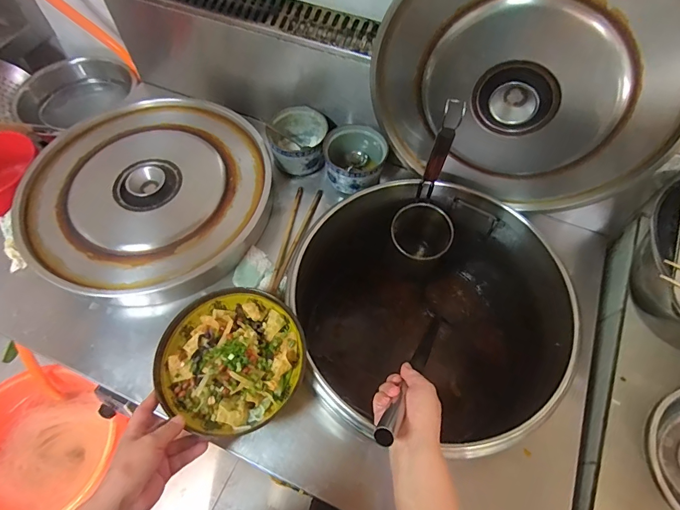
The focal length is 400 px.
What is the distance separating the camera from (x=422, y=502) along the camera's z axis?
0.419 meters

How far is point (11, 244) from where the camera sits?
722 millimetres

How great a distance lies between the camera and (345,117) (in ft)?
2.908

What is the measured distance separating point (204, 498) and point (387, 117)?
123.7 cm

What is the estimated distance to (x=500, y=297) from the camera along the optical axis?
3.000ft

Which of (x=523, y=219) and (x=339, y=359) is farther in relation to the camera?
(x=339, y=359)

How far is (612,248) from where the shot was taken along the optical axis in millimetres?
862

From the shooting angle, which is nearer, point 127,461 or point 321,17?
point 127,461

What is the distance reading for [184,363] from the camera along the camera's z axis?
1.932 ft

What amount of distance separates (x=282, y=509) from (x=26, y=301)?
946mm

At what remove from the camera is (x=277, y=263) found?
731mm

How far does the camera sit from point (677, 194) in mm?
630

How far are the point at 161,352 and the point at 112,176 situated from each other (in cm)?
38.9

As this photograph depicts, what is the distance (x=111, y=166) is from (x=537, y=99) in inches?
30.20

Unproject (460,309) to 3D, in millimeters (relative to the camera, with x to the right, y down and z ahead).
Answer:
(288, 129, 957)

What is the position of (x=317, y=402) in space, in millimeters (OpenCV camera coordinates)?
(-35, 228, 624)

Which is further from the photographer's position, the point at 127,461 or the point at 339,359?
the point at 339,359

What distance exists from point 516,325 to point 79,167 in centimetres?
95.7

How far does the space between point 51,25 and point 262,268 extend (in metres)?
1.210

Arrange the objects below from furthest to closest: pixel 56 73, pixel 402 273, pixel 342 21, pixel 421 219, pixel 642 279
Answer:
pixel 56 73 > pixel 402 273 > pixel 421 219 > pixel 342 21 > pixel 642 279

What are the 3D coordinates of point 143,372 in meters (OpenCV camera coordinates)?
(-0.317, 0.189, 0.649)

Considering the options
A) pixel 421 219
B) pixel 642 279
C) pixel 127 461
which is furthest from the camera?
pixel 421 219

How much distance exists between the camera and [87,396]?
1.160m
